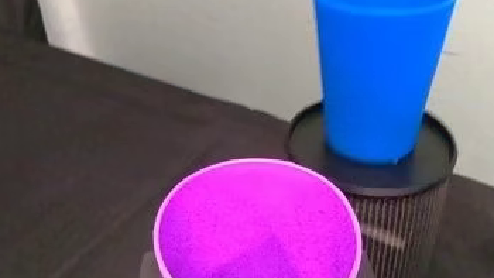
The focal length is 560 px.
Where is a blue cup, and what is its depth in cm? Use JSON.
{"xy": [383, 16], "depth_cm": 21.9}
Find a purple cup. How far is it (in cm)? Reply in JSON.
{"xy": [254, 234], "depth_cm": 16.1}
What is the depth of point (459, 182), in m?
0.391
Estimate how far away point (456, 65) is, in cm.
65.5
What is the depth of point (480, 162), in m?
0.695
